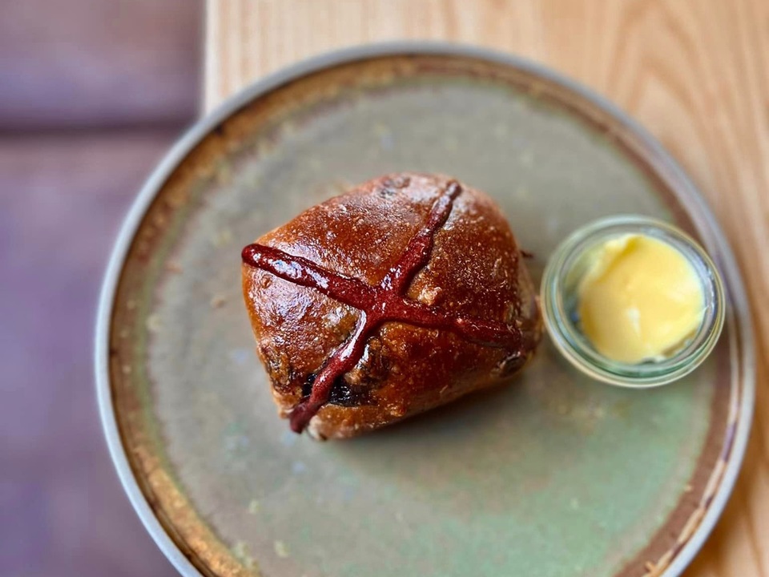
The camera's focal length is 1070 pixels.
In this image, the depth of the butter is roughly 374 mm.
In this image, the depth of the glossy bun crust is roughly 338 mm.
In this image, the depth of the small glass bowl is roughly 387 mm.
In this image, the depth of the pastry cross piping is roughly 336 mm.
